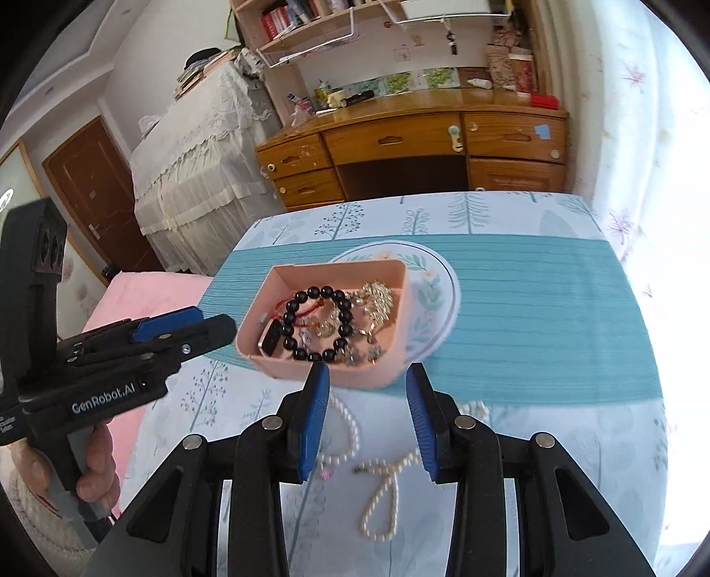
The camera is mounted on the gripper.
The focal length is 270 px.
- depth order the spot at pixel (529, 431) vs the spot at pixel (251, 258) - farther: the spot at pixel (251, 258)
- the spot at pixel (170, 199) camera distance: 1246 millimeters
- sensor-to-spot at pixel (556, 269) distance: 268 millimeters
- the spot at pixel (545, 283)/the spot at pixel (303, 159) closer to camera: the spot at pixel (545, 283)
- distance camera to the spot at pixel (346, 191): 1046 millimeters
